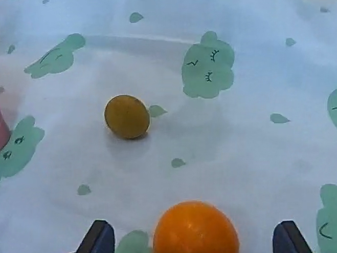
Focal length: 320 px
> How wide is the small green-brown fruit at pixel column 127, row 116, for grasping purposes?
about 1.2 inches
> Estimate how far the loose orange at pixel column 196, row 245 lies from the small green-brown fruit at pixel column 127, row 116 in the physical scene.
about 4.0 inches
